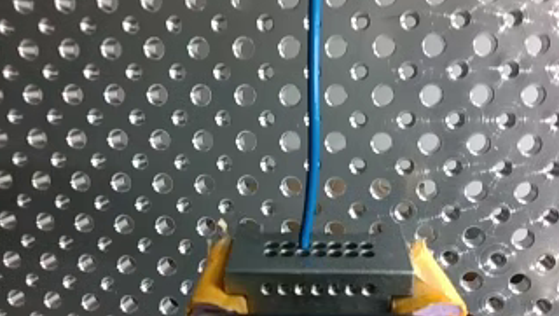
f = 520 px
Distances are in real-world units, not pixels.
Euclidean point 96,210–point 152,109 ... 2.2 inches
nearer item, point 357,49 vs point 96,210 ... Point 357,49
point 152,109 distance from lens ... 9.5 inches
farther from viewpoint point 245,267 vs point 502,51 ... Point 502,51
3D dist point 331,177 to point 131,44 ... 4.2 inches
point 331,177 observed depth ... 9.1 inches
